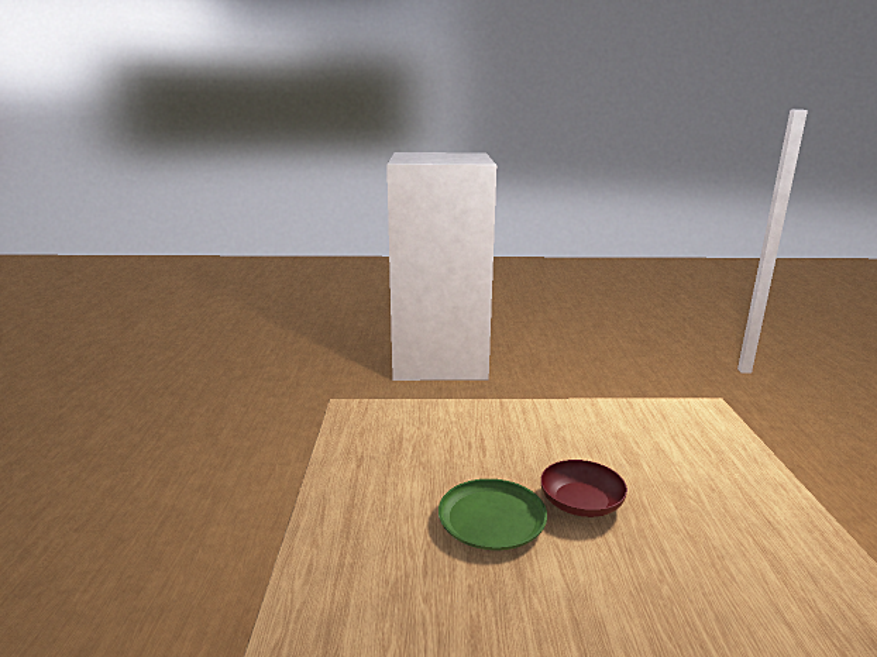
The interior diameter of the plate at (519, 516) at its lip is 170 millimeters.
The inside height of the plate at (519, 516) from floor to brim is 14 millimeters.
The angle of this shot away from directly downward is 69 degrees.
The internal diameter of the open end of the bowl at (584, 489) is 141 millimeters.
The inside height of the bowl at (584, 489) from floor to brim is 31 millimeters.
